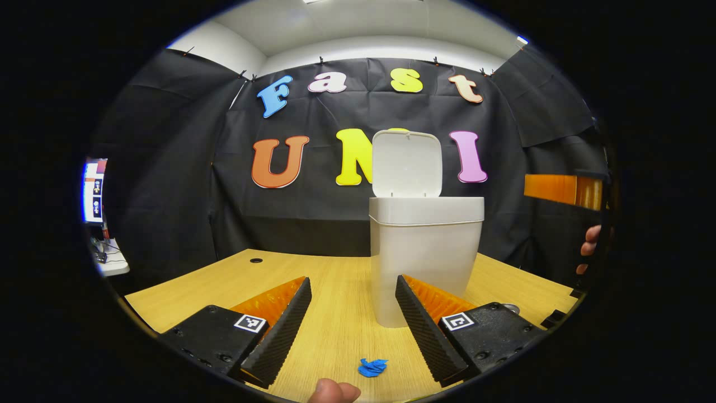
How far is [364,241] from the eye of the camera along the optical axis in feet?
2.326

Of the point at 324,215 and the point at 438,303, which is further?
the point at 324,215

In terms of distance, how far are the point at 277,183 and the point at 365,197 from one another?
1.319 feet

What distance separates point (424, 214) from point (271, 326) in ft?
0.744

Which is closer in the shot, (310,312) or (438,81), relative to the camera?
(310,312)

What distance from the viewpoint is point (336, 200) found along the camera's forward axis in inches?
28.78

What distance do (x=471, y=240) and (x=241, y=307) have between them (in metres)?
0.310

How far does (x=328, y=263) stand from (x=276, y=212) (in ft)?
1.114

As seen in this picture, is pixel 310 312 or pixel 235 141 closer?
pixel 310 312

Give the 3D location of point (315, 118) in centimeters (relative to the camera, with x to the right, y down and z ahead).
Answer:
(-20.0, -48.6, 77.3)

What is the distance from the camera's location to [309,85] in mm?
783

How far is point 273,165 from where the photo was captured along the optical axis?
757 millimetres

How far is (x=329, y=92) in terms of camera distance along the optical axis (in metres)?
0.775

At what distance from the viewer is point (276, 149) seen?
759mm

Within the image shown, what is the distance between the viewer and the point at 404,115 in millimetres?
768

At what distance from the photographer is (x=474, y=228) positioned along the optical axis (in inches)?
9.48

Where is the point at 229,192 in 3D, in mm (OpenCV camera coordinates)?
(-632, -72, 729)

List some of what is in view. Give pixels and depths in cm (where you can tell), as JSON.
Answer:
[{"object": "bin", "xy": [425, 257], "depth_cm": 24.3}, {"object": "lid", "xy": [407, 163], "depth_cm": 42.6}, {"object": "crumpled paper", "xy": [372, 367]}, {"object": "wooden desk", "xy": [223, 282], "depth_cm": 35.9}]
